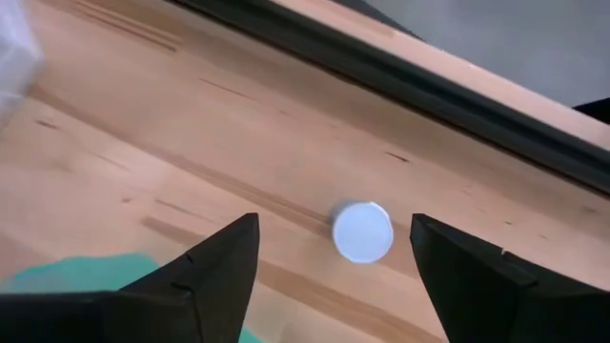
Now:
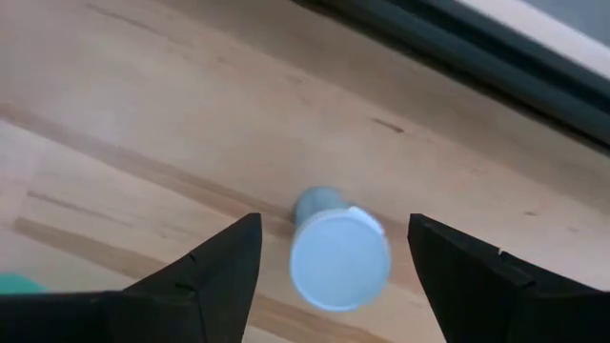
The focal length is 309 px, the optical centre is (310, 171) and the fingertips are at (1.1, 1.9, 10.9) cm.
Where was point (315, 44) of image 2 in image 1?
[344, 101]
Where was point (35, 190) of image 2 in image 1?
[159, 198]
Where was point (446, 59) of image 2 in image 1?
[430, 110]
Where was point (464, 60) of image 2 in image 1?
[446, 112]
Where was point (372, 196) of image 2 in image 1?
[389, 207]
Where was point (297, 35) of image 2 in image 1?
[331, 95]
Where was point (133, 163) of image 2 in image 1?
[224, 181]
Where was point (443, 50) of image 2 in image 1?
[430, 105]
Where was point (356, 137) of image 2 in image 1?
[375, 165]
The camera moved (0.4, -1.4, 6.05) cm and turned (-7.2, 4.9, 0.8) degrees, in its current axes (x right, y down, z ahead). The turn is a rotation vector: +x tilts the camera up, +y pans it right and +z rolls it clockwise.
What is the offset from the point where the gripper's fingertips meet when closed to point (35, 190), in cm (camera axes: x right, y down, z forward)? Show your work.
Same point in image 1: (159, 198)
Lens distortion: small
Corrected for the turn = (159, 198) rotated by (7.2, -4.9, -0.8) degrees = (126, 162)
Parallax in x = 126 - 35 = 91 px
Pixels from centre = 126 - 310 = -184 px
Depth = (focal length * move right - pixels from centre * move ahead) / parallax = (309 * 0.4 - (-184) * 6.05) / 91 = (123.6 - (-1113.2)) / 91 = 1236.8 / 91 = 13.6 cm
Right of the camera ≈ -12.3 cm
Down from the camera ≈ 0.8 cm
Offset = (right, down, depth) - fingertips = (-12.3, 0.8, 13.6) - (1.1, 1.9, 10.9) = (-13.4, -1.1, 2.7) cm
Is that point where the fingertips would close? no
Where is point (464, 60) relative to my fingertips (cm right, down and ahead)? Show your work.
Same point in image 1: (446, 112)
Lens distortion: small
Corrected for the turn = (446, 112) rotated by (7.2, -4.9, -0.8) degrees = (418, 72)
Parallax in x = 418 - 464 = -46 px
Pixels from centre = 418 - 310 = 108 px
Depth = (focal length * move right - pixels from centre * move ahead) / parallax = (309 * 0.4 - 108 * 6.05) / (-46) = (123.6 - 653.4) / (-46) = -529.8 / (-46) = 11.5 cm
Right of the camera = (x - centre x) * depth / focal length = (464 - 310) * 11.5 / 309 = 5.7 cm
Down from the camera = (y - centre y) * depth / focal length = (60 - 171) * 11.5 / 309 = -4.1 cm
Offset = (right, down, depth) - fingertips = (5.7, -4.1, 11.5) - (1.1, 1.9, 10.9) = (4.6, -6.0, 0.6) cm
Is that point where the fingertips would close? no
